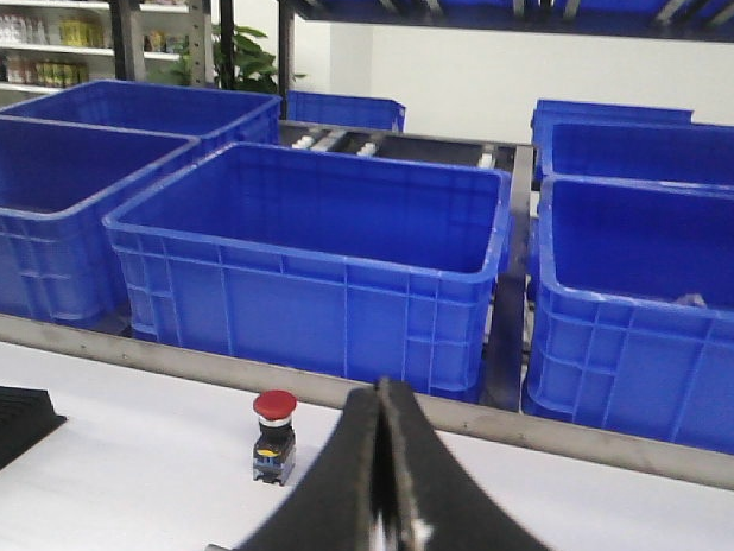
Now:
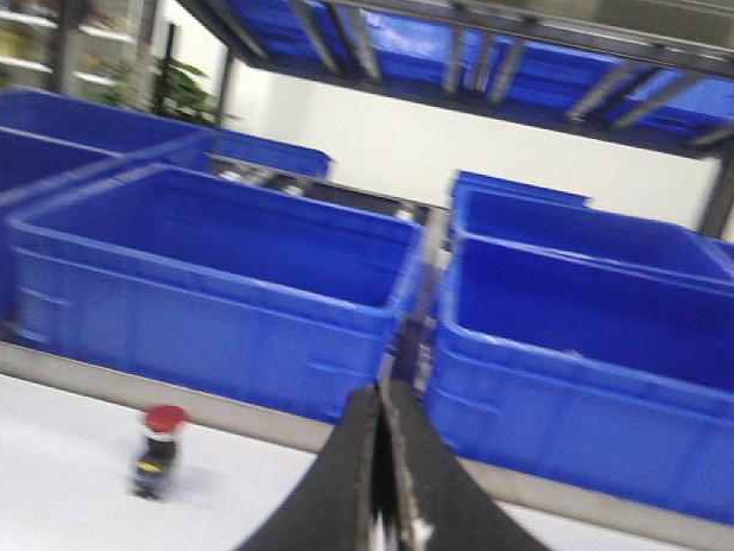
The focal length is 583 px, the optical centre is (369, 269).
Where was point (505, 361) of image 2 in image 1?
[619, 318]
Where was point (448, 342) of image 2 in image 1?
[550, 303]
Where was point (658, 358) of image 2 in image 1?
out of view
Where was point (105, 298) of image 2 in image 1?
[202, 289]
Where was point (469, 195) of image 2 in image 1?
[554, 128]
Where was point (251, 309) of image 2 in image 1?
[342, 287]
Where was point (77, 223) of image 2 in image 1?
[166, 215]
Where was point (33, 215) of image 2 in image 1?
[123, 212]
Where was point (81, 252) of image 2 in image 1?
[173, 247]
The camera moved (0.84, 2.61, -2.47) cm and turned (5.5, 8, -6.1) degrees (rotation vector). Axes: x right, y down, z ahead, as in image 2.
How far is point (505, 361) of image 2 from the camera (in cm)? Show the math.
In image 1: (619, 318)
Lens distortion: small
Without the rotation = (619, 318) rotated by (-5.5, -8, 6.1) degrees = (521, 393)
Disparity in y = 393 - 361 = 32 px
Pixels from centre = 393 - 269 = 124 px
Depth = (focal length * move down - pixels from centre * move ahead) / disparity = (583 * 2.61 - 124 * (-2.47)) / 32 = (1521.63 - (-306.28)) / 32 = 1827.91 / 32 = 57.1 cm
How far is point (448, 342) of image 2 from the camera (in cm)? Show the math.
In image 1: (550, 303)
Lens distortion: small
Without the rotation = (550, 303) rotated by (-5.5, -8, 6.1) degrees = (458, 372)
Disparity in y = 372 - 342 = 30 px
Pixels from centre = 372 - 269 = 103 px
Depth = (focal length * move down - pixels from centre * move ahead) / disparity = (583 * 2.61 - 103 * (-2.47)) / 30 = (1521.63 - (-254.41)) / 30 = 1776.04 / 30 = 59.2 cm
